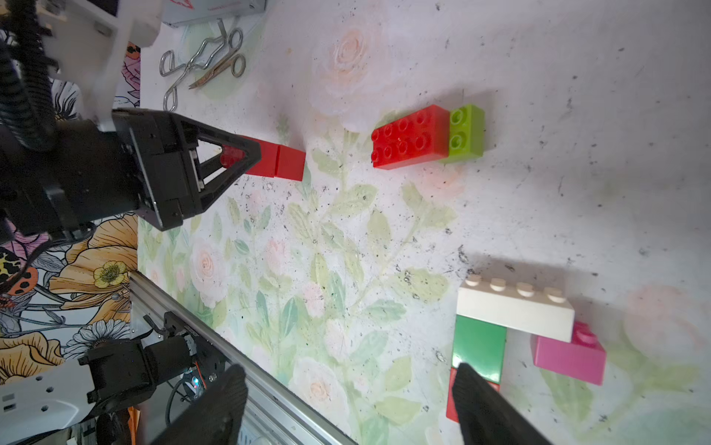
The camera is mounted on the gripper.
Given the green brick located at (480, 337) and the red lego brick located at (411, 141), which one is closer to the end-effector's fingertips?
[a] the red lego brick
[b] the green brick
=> b
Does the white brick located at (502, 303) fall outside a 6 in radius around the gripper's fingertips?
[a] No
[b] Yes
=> a
